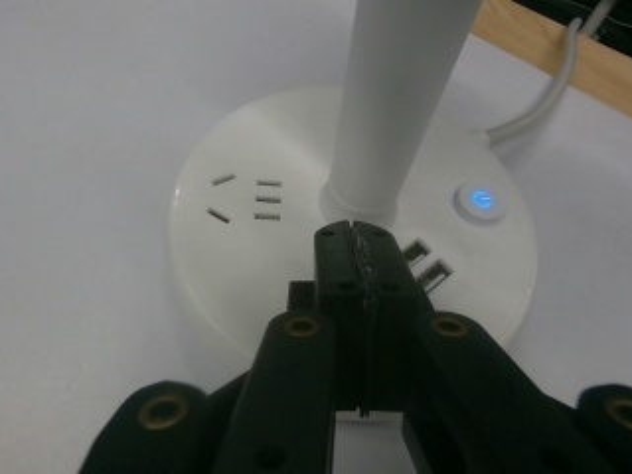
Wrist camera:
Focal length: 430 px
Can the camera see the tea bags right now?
No.
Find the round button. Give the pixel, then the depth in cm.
480,200, 14 centimetres
